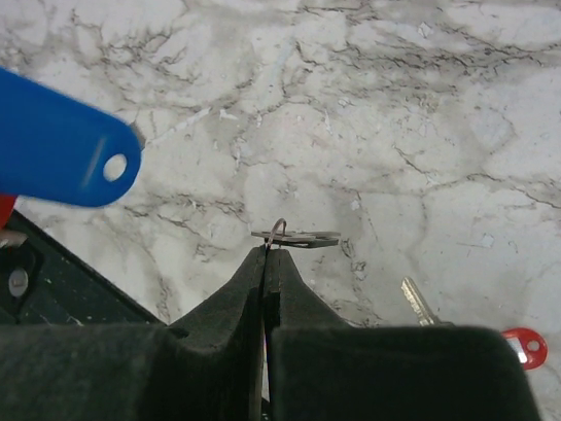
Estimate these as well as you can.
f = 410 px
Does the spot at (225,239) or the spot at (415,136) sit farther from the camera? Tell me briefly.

The spot at (225,239) lies farther out.

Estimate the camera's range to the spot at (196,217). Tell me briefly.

The spot at (196,217) sits about 32.7 cm away.

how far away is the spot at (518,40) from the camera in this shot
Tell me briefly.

Its depth is about 23.5 cm.

